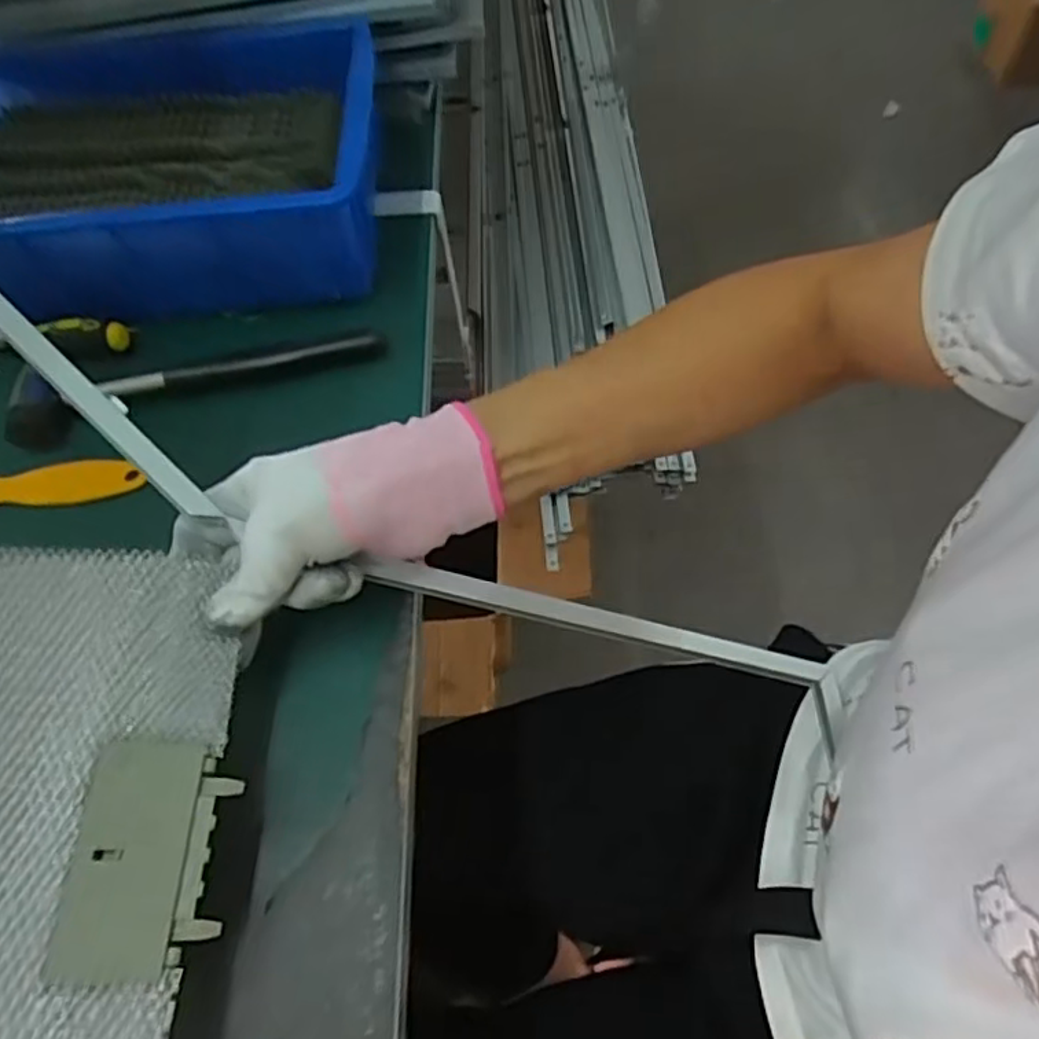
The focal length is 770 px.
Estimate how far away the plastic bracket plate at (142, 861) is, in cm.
30.1
